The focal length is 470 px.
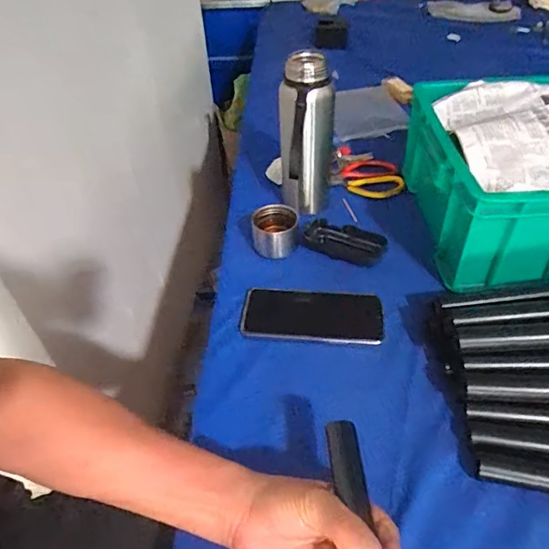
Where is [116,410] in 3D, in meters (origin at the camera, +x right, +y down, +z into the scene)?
(-0.130, 0.112, 0.384)

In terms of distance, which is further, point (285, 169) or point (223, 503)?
point (285, 169)

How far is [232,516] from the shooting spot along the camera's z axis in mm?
358

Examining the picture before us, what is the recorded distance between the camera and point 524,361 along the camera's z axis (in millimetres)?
455

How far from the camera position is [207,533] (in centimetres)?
36.9

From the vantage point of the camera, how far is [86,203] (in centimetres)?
78.7

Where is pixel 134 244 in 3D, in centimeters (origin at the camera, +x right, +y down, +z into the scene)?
(-29.5, -6.3, 98.8)

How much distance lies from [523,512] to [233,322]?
13.21 inches

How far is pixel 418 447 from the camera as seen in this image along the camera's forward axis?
0.438m

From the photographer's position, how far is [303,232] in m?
0.651

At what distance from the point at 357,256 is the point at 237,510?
375mm

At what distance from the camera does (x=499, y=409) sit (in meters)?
0.441

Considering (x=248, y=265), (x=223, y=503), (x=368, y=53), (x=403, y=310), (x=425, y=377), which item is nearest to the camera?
(x=223, y=503)

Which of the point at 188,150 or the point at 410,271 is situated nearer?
the point at 410,271

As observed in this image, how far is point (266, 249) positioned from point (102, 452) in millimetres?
343

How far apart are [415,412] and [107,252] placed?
65.5 centimetres

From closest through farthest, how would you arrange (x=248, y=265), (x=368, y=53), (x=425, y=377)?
(x=425, y=377)
(x=248, y=265)
(x=368, y=53)

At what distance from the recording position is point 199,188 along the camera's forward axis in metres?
1.518

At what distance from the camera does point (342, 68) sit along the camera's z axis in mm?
1195

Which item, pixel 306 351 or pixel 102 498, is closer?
pixel 102 498

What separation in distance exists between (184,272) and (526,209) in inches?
49.20

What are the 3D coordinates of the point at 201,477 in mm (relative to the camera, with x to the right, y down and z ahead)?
(-58, 162, 371)

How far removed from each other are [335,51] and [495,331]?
978mm
